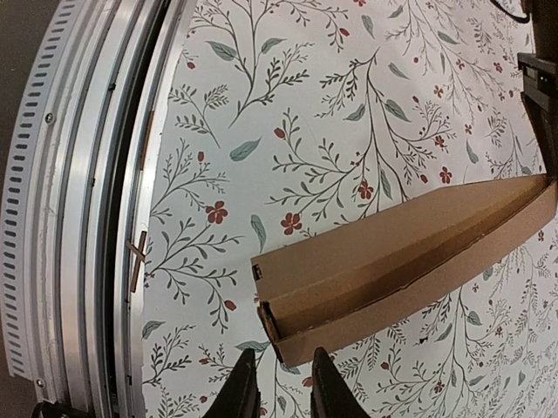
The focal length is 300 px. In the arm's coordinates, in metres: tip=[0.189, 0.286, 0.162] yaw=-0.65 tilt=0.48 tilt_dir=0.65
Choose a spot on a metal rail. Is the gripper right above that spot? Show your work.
Metal rail: at (87, 174)
Where the gripper would land: (279, 346)
Offset right in the picture ≈ -0.153 m
Offset up in the picture ≈ 0.091 m
Picture right, in the arm's axes = (cos(yaw), sin(yaw)) = (cos(-0.65), sin(-0.65)) = (0.796, -0.605)
Picture up, in the arm's axes = (-sin(yaw), cos(yaw)) = (0.605, 0.796)
Move = offset right × picture right + offset up × picture up = -0.153 × (0.796, -0.605) + 0.091 × (0.605, 0.796) = (-0.067, 0.165) m
Target = tip + move = (0.189, 0.286) + (-0.067, 0.165) = (0.122, 0.451) m
Length of the move = √((-0.067)² + 0.165²) = 0.178 m
Lined up (within 0.02 m)? 0.178 ≥ 0.02, so no
